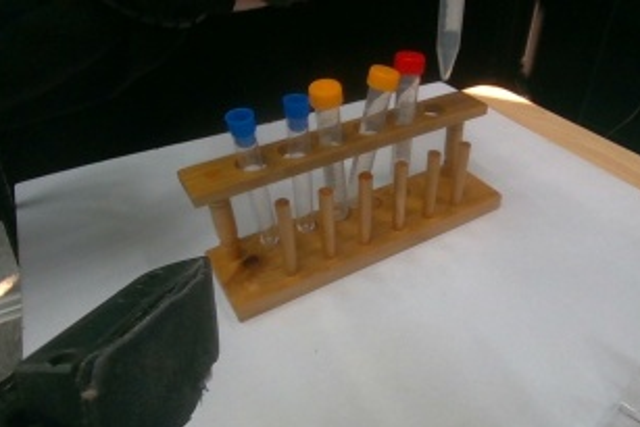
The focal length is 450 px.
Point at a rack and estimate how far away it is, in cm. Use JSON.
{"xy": [405, 213], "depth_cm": 37.0}
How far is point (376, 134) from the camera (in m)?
0.326
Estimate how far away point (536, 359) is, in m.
0.283
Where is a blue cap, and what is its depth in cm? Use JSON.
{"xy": [297, 107], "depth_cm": 28.0}
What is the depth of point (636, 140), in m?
1.480
